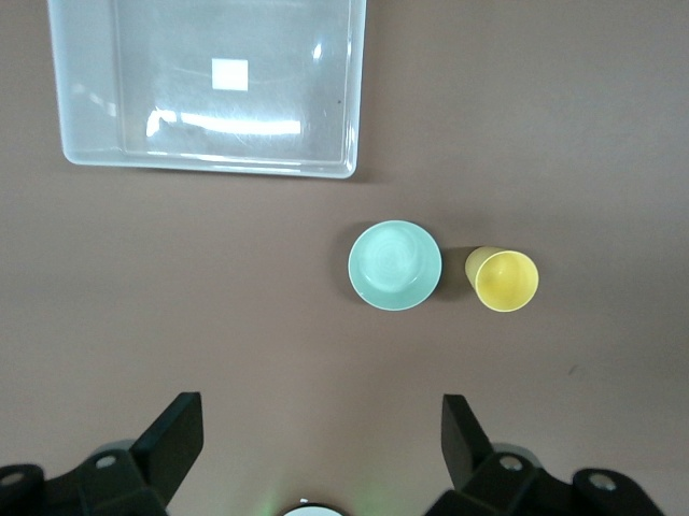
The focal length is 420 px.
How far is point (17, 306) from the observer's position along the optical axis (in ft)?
1.94

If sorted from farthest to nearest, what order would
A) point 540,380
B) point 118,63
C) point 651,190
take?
point 540,380 > point 651,190 > point 118,63

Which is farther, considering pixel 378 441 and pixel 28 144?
pixel 378 441

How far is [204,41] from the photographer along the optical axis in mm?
515

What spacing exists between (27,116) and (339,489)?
0.69 meters

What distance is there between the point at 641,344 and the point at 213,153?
26.30 inches

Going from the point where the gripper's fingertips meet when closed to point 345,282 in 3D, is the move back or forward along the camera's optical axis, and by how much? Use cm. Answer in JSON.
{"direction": "forward", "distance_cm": 42.4}

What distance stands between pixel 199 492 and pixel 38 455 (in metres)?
0.26

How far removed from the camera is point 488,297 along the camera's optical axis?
20.95 inches

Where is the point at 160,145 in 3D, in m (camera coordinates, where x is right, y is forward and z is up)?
(-0.245, 0.543, 0.153)

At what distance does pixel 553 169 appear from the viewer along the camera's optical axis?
55.3cm

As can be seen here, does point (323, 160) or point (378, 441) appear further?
point (378, 441)

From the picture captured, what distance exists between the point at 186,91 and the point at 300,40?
0.521ft

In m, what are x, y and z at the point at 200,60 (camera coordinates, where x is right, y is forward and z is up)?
(-0.185, 0.520, 0.254)

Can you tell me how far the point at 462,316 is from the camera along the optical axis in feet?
1.97

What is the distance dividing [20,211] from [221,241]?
27.3cm

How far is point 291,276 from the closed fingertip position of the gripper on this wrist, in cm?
42.9

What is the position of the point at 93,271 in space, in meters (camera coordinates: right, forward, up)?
(-0.357, 0.581, -0.012)

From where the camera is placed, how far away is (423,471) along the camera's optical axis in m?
0.66

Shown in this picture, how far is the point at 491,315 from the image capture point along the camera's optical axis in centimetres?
60.1

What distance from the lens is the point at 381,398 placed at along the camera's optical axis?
628mm

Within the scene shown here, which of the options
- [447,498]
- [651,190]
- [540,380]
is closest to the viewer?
[447,498]

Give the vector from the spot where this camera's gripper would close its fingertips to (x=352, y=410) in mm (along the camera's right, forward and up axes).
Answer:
(17, 468, -162)

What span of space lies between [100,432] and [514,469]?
0.72m

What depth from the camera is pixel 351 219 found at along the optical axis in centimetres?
56.8

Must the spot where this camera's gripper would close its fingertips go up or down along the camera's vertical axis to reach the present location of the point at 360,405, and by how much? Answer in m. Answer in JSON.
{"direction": "down", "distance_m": 0.155}
